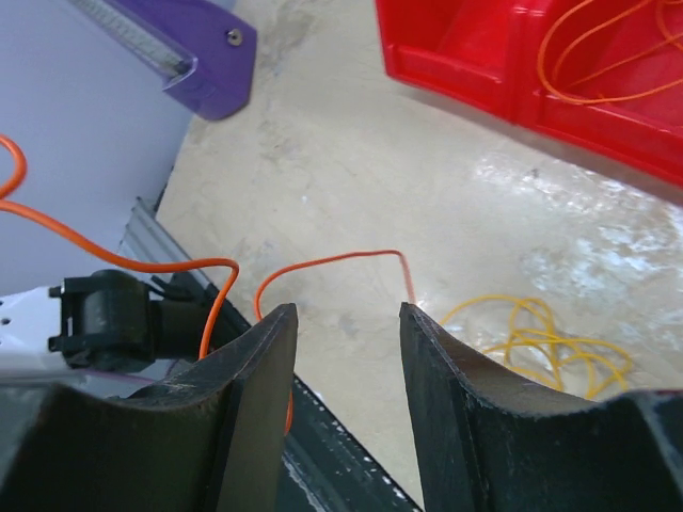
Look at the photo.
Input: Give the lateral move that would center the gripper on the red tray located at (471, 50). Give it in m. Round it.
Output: Right: 0.09 m
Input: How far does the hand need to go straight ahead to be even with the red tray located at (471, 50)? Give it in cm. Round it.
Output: 24 cm
